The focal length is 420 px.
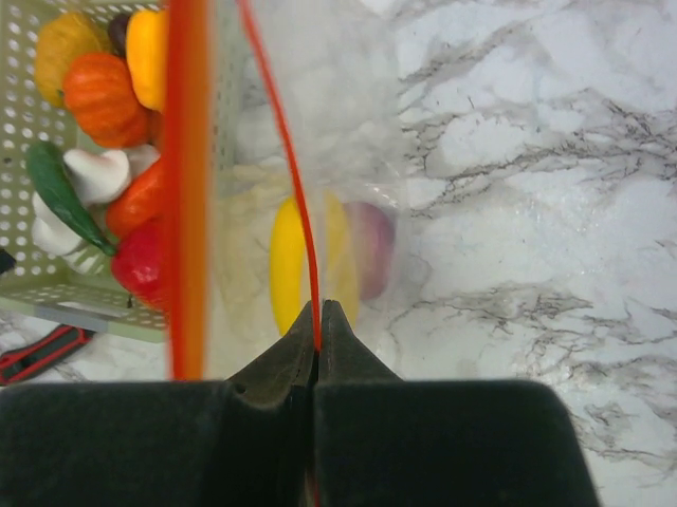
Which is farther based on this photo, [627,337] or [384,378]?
[627,337]

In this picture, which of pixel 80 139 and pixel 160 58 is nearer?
pixel 160 58

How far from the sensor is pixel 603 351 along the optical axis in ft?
1.033

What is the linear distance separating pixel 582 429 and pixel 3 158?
0.548m

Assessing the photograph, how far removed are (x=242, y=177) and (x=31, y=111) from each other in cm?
21.3

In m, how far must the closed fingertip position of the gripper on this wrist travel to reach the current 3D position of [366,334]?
0.223

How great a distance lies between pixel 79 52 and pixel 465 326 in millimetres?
417

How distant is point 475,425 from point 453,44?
0.367 meters

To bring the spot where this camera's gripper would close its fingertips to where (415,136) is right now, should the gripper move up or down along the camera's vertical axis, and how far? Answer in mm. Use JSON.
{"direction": "up", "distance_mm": 119}

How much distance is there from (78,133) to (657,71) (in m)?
0.528

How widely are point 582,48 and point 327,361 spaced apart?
34.2 centimetres

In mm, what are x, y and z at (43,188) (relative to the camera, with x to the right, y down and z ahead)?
(-242, -55, 334)

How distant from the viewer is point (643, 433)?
30.9cm

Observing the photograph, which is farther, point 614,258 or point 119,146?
point 119,146

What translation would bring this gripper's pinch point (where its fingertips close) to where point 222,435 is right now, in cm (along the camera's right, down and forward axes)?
(-0.4, -0.4, -11.3)

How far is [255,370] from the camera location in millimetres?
84

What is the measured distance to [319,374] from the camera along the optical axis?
0.084 metres

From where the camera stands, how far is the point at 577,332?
1.048 feet

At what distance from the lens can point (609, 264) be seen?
312mm

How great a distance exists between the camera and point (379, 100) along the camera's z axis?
35.5 centimetres

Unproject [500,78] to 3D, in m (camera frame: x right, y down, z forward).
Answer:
(0.127, -0.141, 0.328)

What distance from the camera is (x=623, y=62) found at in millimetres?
305

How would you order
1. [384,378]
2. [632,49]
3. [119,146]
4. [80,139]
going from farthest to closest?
[80,139], [119,146], [632,49], [384,378]

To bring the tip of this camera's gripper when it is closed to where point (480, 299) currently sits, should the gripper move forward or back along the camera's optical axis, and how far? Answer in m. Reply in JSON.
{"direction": "forward", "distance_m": 0.189}

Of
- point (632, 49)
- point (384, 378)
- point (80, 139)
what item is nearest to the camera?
point (384, 378)

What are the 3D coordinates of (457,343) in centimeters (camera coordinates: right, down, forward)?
(9.6, 7.3, 34.4)

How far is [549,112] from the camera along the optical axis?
0.319 m
